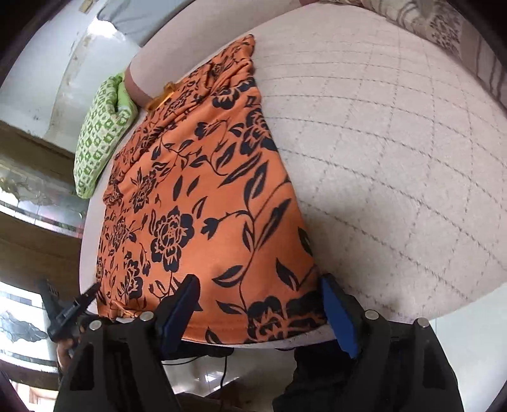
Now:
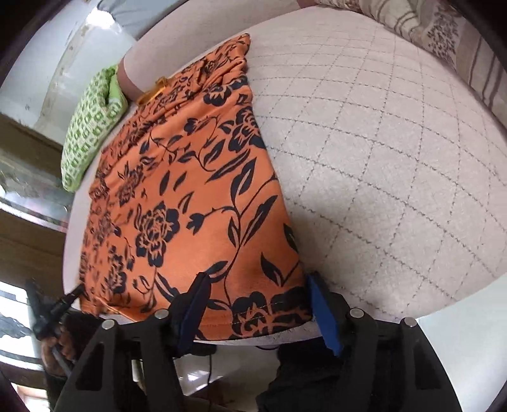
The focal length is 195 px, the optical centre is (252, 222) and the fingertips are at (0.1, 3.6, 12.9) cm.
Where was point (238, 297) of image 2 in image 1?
[253, 301]
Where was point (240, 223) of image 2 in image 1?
[255, 228]
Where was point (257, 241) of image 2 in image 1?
[272, 245]
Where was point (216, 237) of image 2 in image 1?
[231, 242]
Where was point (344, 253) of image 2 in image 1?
[359, 255]
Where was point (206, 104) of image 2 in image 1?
[215, 107]
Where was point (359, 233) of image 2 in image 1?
[374, 234]
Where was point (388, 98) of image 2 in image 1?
[397, 93]
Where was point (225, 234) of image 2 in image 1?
[239, 238]
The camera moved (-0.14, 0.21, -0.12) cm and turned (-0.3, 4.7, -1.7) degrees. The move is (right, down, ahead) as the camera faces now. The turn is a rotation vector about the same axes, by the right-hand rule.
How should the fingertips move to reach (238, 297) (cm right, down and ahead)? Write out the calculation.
Match in image 1: (253, 301)
Lens distortion: small
Corrected for the turn = (253, 301) rotated by (0.3, -4.7, 1.7) degrees = (235, 300)
Disparity in x = 235 - 238 = -3 px, too small to triangulate
Estimated depth ~ 12.3 cm
Right of the camera ~ -1.0 cm
Down from the camera ~ 5.0 cm
From the fingertips = (right, down, depth) - fingertips = (-1.0, 5.0, 12.3) - (0.1, 3.6, 12.9) = (-1.1, 1.4, -0.6) cm
If I closed now, would that point be between the fingertips? maybe
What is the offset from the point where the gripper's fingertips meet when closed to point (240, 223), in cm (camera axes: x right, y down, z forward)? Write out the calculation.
Match in image 1: (255, 228)
Lens distortion: small
Corrected for the turn = (255, 228) rotated by (0.3, -4.7, 1.7) degrees = (239, 227)
Disparity in y = 227 - 223 = 4 px, too small to triangulate
Estimated depth ~ 13.8 cm
Right of the camera = (x - centre x) * depth / focal length = (240 - 252) * 13.8 / 195 = -0.8 cm
Down from the camera = (y - centre y) * depth / focal length = (223 - 222) * 13.8 / 195 = 0.1 cm
From the fingertips = (right, down, depth) - fingertips = (-0.8, 0.1, 13.8) - (0.1, 3.6, 12.9) = (-0.9, -3.5, 0.9) cm
If I closed now, would that point be between the fingertips? no
